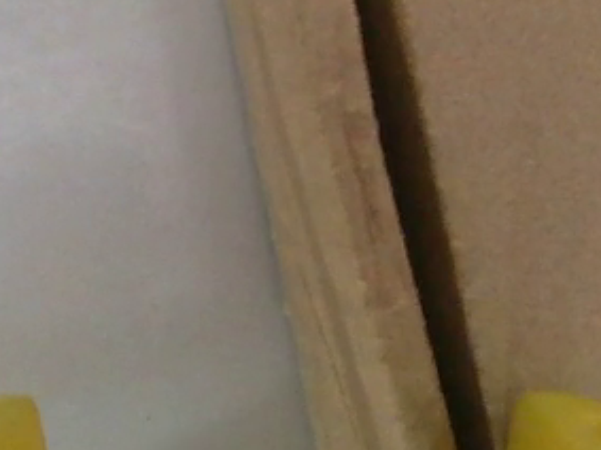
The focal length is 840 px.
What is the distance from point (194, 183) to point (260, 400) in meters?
0.04

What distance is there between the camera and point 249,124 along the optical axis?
14.4 centimetres

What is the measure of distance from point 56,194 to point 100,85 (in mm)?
19

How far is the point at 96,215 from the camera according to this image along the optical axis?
0.451ft

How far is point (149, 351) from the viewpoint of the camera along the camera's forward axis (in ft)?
0.46

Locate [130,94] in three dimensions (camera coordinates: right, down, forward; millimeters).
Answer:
(-29, -22, 138)

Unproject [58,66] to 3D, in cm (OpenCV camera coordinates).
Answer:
(-4.0, -2.6, 13.5)

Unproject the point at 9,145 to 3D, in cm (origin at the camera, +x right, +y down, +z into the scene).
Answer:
(-4.7, -1.3, 13.3)

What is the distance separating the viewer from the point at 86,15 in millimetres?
136

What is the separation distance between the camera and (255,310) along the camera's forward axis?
0.477ft

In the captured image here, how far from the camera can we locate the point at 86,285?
0.451 feet

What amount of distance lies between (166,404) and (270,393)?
1.8 centimetres

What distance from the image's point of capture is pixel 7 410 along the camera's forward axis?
0.287 ft

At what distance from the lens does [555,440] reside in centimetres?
8.3

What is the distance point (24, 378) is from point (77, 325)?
0.01 meters

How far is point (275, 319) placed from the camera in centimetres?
14.6
